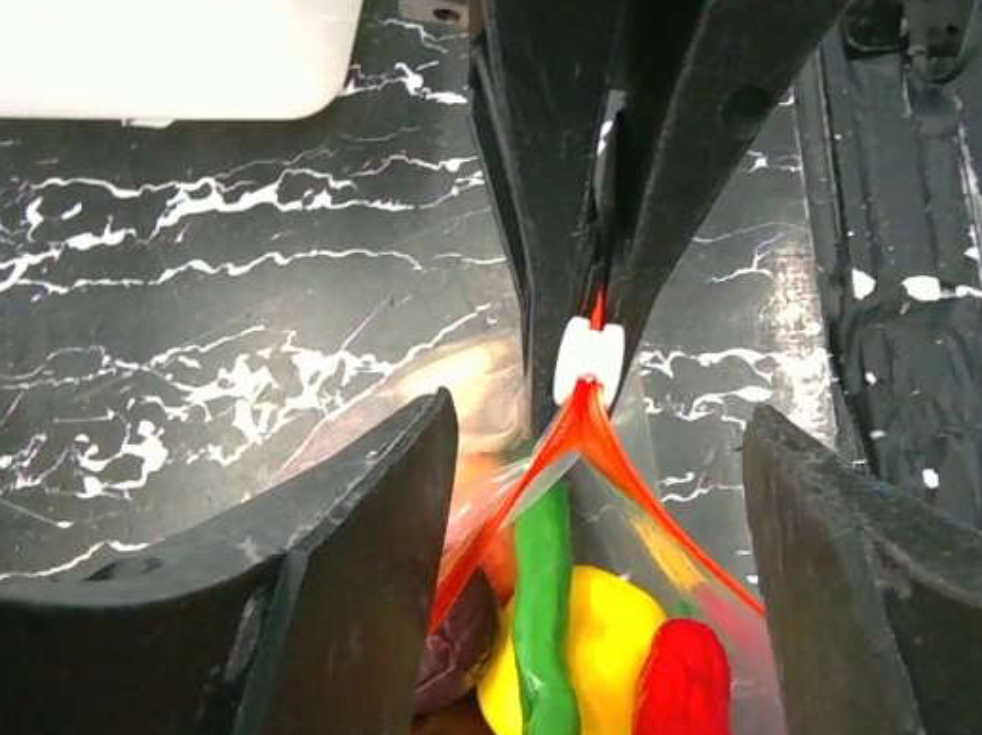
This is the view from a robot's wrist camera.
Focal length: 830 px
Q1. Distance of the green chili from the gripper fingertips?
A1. It's 133 mm.

